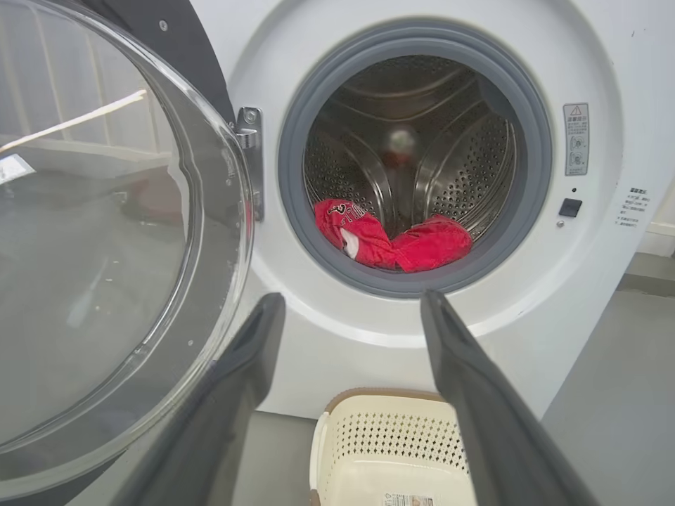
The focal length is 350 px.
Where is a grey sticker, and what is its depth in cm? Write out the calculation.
Pixel: (575, 140)
Opposite edges: (576, 103), (576, 175)
Size in pixels = 175 - 103 = 72 px
Actual size ≈ 7.9 cm
Depth = focal length × actual size / size in pixels = 350 × 7.9 / 72 = 38.4 cm
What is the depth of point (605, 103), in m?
0.350
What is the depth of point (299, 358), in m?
0.538
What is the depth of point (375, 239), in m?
0.523
